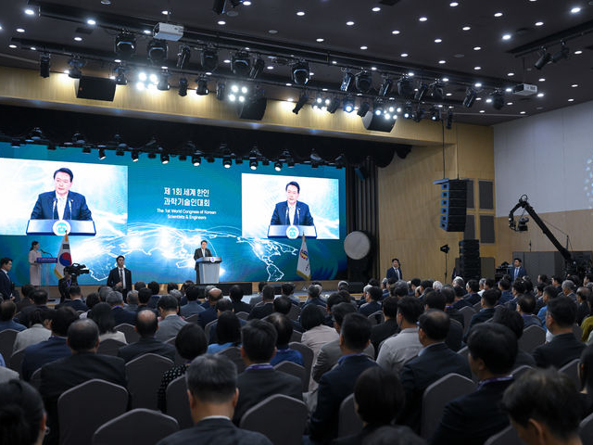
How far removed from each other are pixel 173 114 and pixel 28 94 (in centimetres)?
297

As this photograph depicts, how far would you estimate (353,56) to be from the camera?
11.6 m

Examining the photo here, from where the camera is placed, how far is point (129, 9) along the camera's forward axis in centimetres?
919

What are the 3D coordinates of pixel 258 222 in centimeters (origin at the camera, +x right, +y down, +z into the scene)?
(-114, 1, 1687)

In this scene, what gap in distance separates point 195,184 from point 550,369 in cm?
1507

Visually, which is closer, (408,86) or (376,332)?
(376,332)

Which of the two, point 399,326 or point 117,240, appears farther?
point 117,240

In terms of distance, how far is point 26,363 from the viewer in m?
3.89

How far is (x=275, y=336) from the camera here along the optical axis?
3.05 meters

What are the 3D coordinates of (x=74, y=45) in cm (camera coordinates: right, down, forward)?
(-418, -333, 1068)

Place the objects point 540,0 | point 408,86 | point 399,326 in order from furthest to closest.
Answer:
point 408,86, point 540,0, point 399,326

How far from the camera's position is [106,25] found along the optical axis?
30.2ft

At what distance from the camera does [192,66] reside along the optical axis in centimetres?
1172

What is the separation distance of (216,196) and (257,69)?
257 inches

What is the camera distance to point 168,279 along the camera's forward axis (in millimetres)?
15471

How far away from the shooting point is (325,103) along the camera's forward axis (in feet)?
43.3

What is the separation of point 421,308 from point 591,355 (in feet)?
5.47

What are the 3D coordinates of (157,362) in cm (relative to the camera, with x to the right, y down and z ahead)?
(-95, 96, 388)

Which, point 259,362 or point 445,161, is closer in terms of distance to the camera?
point 259,362

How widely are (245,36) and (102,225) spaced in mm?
6844

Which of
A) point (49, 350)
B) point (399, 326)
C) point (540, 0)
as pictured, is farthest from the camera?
point (540, 0)

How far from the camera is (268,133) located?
1504 cm

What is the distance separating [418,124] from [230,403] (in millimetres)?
14587
